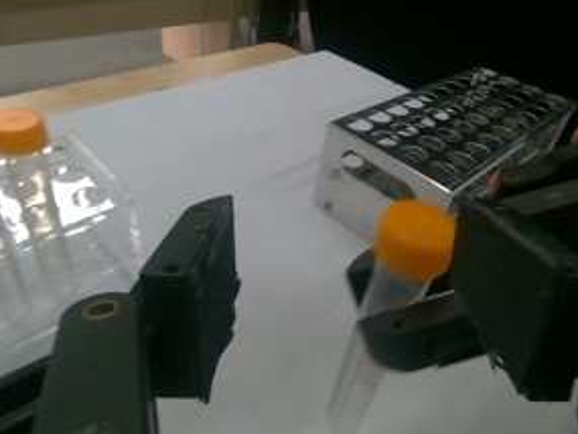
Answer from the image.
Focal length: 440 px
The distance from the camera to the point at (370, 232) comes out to 0.33 m.
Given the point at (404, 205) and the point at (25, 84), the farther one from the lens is the point at (25, 84).
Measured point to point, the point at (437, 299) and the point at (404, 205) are 0.03 m apart.
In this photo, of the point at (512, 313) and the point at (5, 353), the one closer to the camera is the point at (512, 313).
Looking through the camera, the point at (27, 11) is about 1.35 m away.
